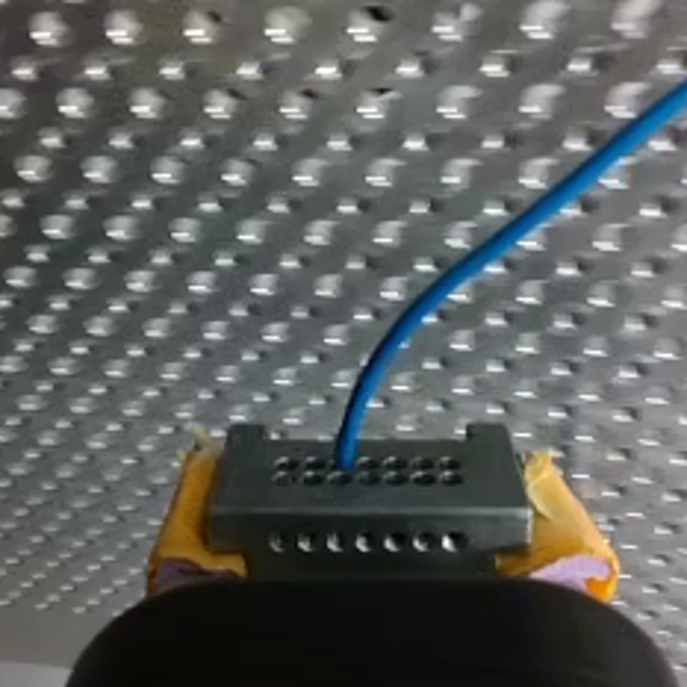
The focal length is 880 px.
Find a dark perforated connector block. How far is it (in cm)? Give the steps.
Location: (420, 514)
Edge pixels: (210, 499), (526, 499)
Size in pixels = 526 - 210 = 316 px
Physical size: about 4.0 cm
Depth = focal length * physical size / size in pixels = 880 * 4.0 / 316 = 11.1 cm
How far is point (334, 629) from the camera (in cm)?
7.9
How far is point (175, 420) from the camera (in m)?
0.323
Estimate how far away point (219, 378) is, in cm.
30.4
